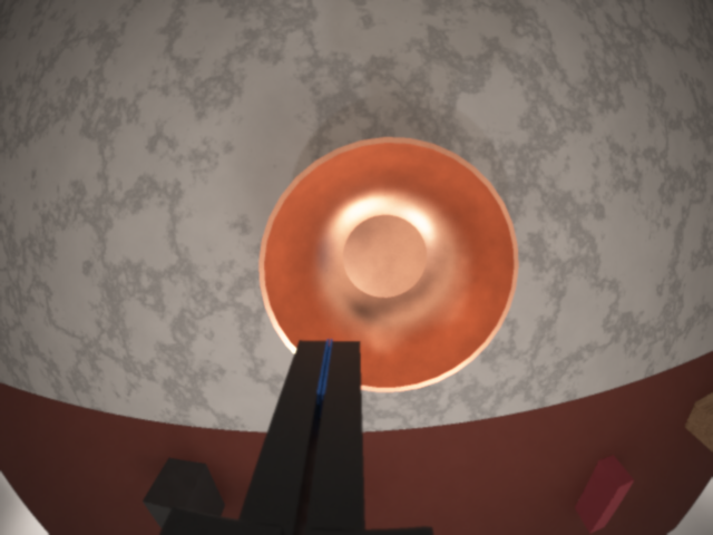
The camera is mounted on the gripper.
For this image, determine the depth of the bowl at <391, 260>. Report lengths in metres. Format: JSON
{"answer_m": 0.234}

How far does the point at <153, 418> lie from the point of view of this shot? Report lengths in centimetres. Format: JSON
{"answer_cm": 27.5}

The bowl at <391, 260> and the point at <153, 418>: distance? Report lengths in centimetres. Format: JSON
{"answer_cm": 28.7}

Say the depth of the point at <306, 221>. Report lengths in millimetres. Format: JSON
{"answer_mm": 208}

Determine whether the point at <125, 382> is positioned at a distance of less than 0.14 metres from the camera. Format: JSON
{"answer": false}

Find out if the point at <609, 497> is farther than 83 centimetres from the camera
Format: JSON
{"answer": true}

